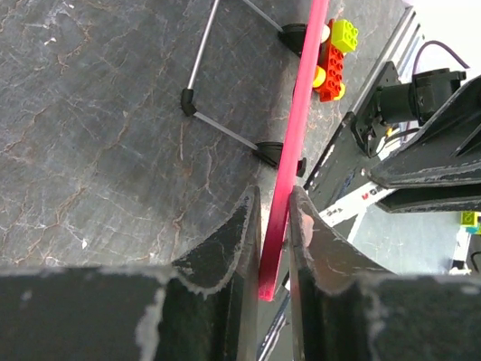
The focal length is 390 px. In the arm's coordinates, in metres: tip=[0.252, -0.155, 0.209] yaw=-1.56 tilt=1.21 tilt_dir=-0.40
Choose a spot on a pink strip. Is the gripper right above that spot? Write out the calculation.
Pink strip: pixel (319, 7)
Going straight down, the gripper lands at: (74, 200)
Error right in the image ~ 0.011 m
Error up in the image ~ 0.074 m
Image right, in the arm's axes = (cos(yaw), sin(yaw)) = (cos(-1.56), sin(-1.56)) = (0.011, -1.000)
Image up, in the arm's axes = (-sin(yaw), cos(yaw)) = (1.000, 0.011)
Move = error right * image right + error up * image up = 0.011 * (0.011, -1.000) + 0.074 * (1.000, 0.011) = (0.074, -0.010) m
Target = tip + move = (0.252, -0.155) + (0.074, -0.010) = (0.326, -0.165) m
Length of the move = sqrt(0.074**2 + (-0.010)**2) = 0.075 m
Lined up (within 0.02 m)? 0.075 >= 0.02, so no
